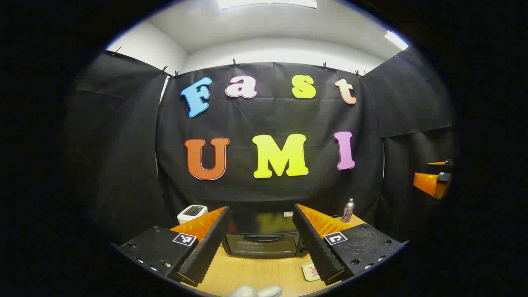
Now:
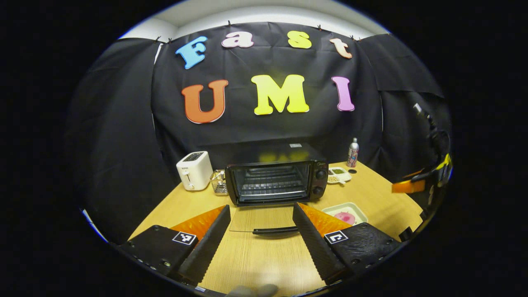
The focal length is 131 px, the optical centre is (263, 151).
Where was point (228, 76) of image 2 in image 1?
[230, 133]
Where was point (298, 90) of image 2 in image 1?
[299, 152]
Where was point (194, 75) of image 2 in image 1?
[197, 126]
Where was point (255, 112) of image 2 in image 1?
[255, 175]
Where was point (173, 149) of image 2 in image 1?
[175, 196]
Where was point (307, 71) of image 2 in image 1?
[309, 129]
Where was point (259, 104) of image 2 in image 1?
[258, 168]
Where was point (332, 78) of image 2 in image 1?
[334, 134]
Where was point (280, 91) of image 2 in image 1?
[280, 154]
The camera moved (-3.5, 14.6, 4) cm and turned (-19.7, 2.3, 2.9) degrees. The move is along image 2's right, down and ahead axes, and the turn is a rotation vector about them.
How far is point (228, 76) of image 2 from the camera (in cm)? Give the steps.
Match in image 1: (230, 133)
Lens distortion: too large to triangulate
Depth ≈ 66.1 cm
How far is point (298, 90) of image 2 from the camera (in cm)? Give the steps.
Match in image 1: (299, 152)
Lens distortion: too large to triangulate
Depth ≈ 71.5 cm
